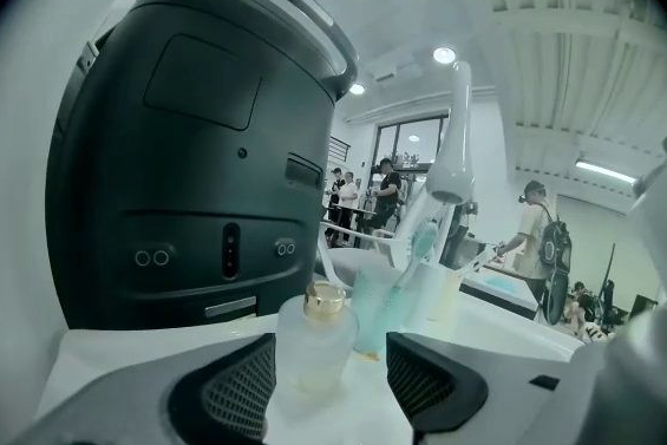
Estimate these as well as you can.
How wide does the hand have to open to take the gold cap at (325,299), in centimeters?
3 centimeters
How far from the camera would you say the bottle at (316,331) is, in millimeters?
119 millimeters
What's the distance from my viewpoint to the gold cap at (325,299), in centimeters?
12 centimeters
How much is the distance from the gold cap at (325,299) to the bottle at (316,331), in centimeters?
2 centimeters
